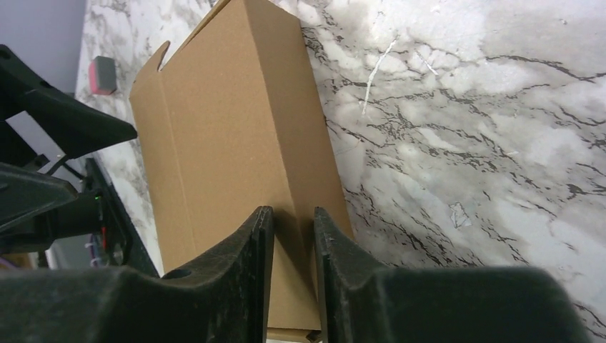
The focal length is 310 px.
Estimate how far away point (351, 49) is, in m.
0.175
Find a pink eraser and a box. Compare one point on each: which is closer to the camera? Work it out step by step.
Pink eraser: pixel (101, 68), depth ~ 40.6 cm
Box: pixel (230, 121), depth ~ 16.7 cm
Comparison: 16.7 < 40.6
Answer: box
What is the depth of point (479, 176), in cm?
13.6
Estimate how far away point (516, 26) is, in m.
0.124
